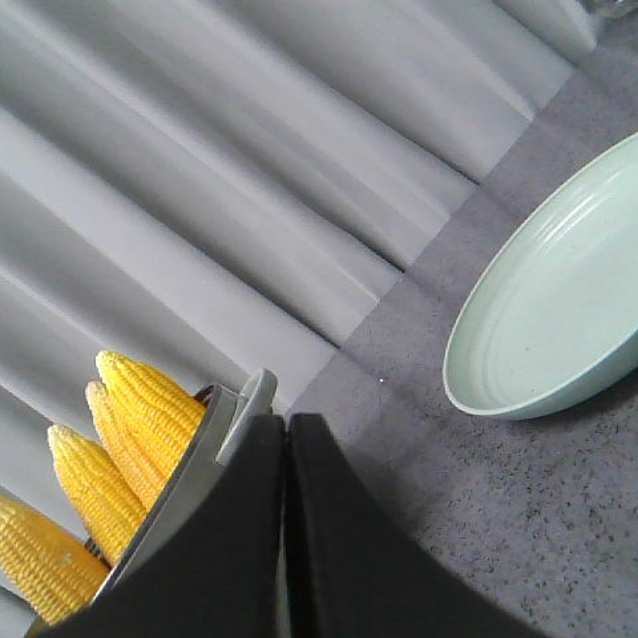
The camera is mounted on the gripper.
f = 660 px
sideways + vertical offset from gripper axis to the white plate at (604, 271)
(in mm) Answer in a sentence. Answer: Shift 180 mm to the right and 47 mm down.
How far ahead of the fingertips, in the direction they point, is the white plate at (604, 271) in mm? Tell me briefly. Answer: The white plate at (604, 271): 246 mm.
